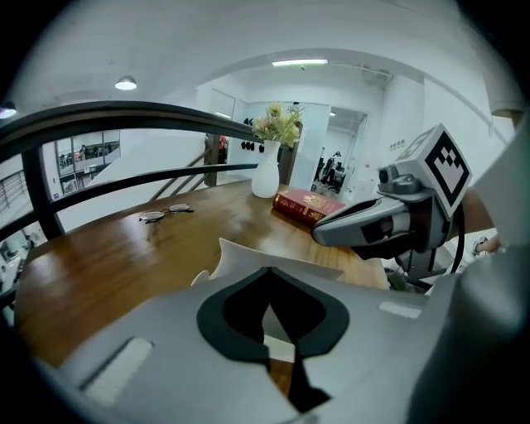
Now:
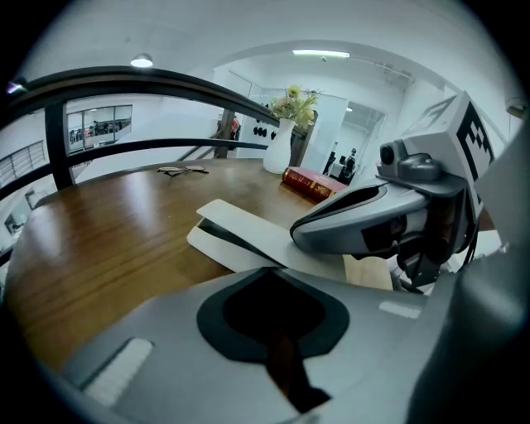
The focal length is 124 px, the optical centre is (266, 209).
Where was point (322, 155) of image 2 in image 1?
[311, 161]
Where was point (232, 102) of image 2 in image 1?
[217, 126]
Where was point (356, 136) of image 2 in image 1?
[342, 138]
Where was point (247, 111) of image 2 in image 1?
[232, 133]
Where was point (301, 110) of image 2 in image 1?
[285, 129]
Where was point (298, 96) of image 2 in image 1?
[281, 115]
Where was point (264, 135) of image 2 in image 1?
[252, 149]
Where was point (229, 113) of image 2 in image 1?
[215, 134]
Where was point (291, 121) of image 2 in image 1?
[276, 142]
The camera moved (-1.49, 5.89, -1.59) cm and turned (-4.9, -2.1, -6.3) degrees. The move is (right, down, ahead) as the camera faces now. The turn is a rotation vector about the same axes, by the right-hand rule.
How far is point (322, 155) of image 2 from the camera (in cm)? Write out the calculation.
Same point in image 1: (311, 161)
Lens distortion: too large to triangulate
Depth by eye ≈ 279.0 cm
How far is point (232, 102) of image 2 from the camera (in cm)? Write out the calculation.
Same point in image 1: (217, 126)
Lens distortion: too large to triangulate
Depth by eye ≈ 42.5 cm
